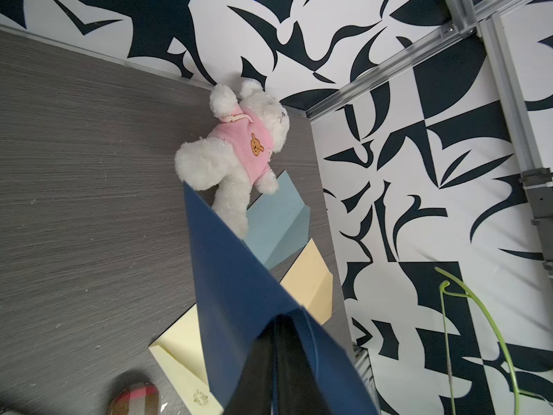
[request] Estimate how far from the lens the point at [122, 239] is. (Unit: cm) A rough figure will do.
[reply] I'd say 34 cm.
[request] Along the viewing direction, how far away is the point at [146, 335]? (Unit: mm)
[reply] Depth: 348 mm.
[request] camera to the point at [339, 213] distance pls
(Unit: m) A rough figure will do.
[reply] The depth is 0.76 m.
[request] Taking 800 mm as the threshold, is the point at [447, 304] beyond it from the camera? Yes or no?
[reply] no
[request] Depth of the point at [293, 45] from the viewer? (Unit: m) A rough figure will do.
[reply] Estimated at 0.47 m.
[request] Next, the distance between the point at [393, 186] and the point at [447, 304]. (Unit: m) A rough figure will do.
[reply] Straight line: 0.30 m.
